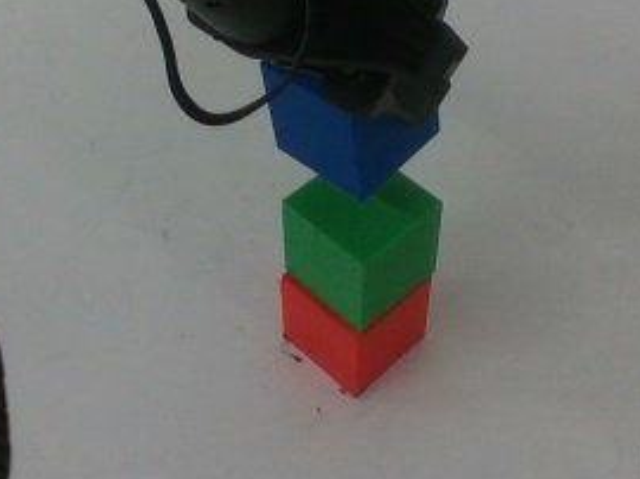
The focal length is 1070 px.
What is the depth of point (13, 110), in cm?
64.3
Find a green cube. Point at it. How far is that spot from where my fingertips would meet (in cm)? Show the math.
Where the fingertips would meet: at (333, 397), depth ≈ 11.9 cm
Green cube: at (359, 243), depth ≈ 44.4 cm
Forward = object depth - fingertip depth = 44.4 - 11.9 = 32.5 cm
Right of the fingertips ≈ 2.9 cm
Down from the fingertips ≈ 2.3 cm
Distance = sqrt(forward^2 + right^2 + down^2) = sqrt(32.5^2 + 2.9^2 + 2.3^2) = 32.7 cm
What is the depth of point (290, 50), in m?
0.361
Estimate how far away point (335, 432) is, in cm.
49.8
